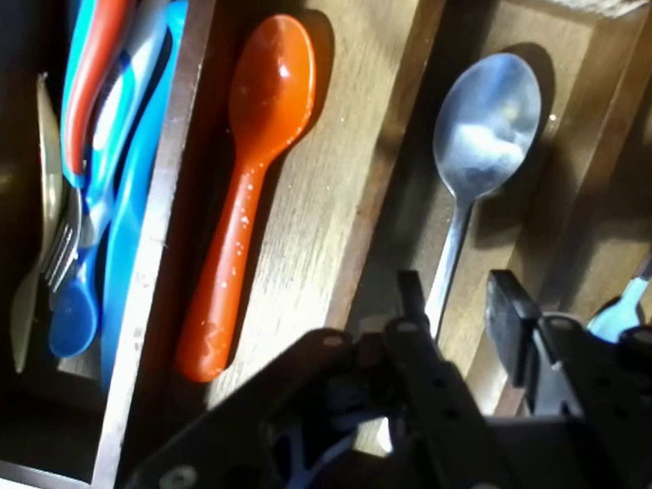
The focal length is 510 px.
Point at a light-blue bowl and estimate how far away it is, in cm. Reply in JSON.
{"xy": [621, 310], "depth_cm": 22.5}
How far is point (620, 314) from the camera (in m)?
0.225
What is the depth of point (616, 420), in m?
0.086
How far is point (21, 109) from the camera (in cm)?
18.6
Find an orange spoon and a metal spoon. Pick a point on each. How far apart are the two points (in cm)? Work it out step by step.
Orange spoon: at (272, 92), depth ≈ 20.0 cm
Metal spoon: at (487, 120), depth ≈ 19.9 cm
Difference across the image ≈ 8.5 cm
Depth difference = 20.0 − 19.9 = 0.1 cm
Total distance = √(difference across the image² + depth difference²) = √(8.5² + 0.1²) = 8.5 cm
